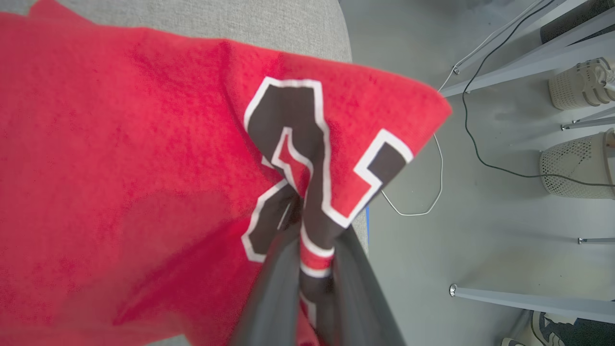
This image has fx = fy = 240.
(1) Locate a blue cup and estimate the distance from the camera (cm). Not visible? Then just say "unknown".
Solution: unknown
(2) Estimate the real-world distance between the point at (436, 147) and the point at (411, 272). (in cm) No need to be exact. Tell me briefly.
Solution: Best guess: 47 cm.
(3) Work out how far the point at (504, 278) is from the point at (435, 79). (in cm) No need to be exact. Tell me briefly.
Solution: 93 cm
